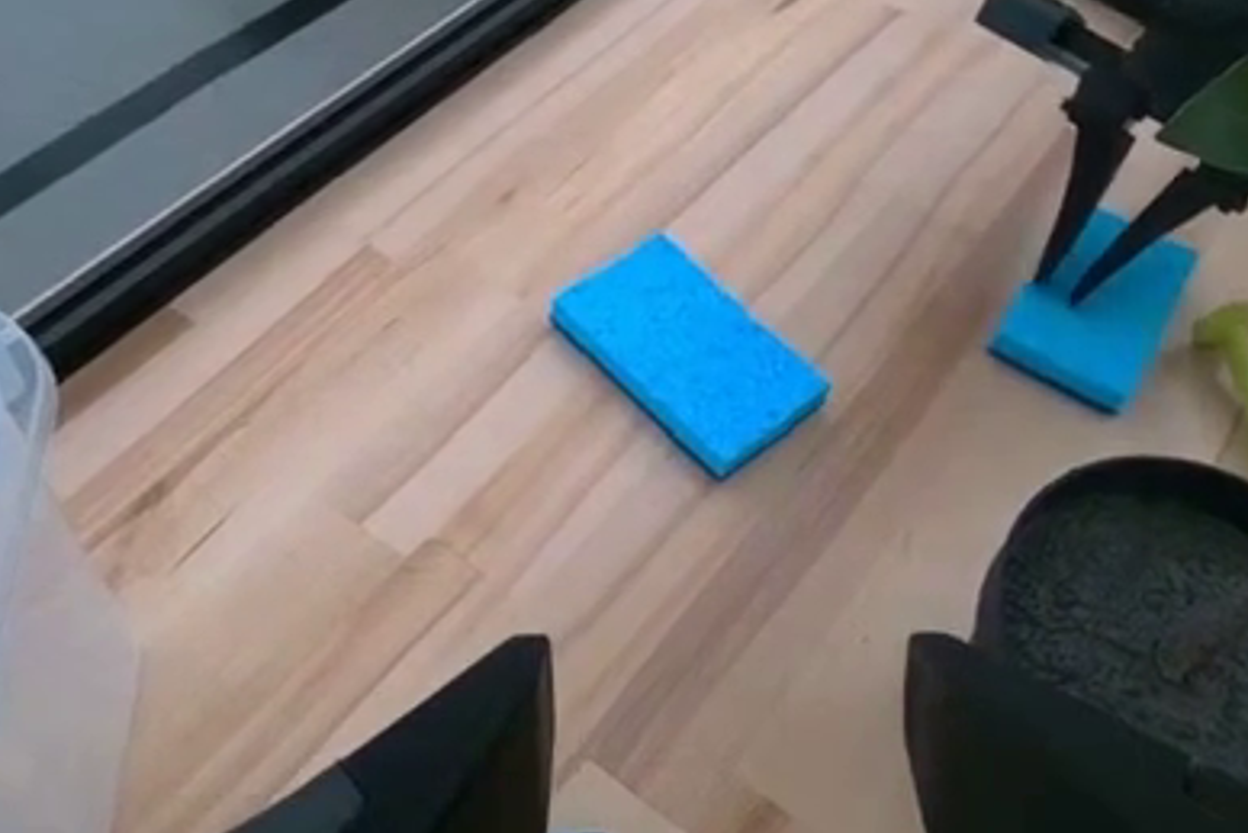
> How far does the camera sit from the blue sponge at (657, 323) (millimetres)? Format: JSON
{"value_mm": 428}
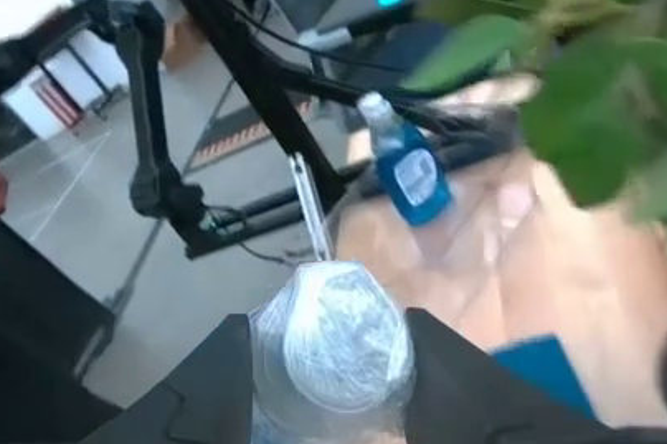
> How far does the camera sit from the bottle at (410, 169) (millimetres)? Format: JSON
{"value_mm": 608}
